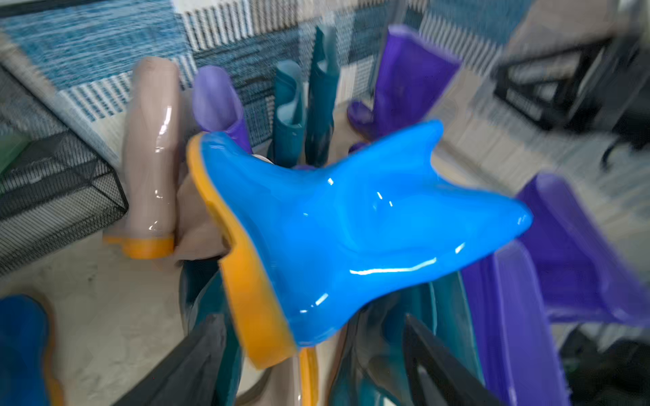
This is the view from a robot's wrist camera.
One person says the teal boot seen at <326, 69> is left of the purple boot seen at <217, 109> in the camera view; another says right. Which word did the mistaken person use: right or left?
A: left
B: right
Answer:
A: left
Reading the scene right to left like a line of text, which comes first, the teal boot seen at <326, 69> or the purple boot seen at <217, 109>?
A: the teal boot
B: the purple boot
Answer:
A: the teal boot
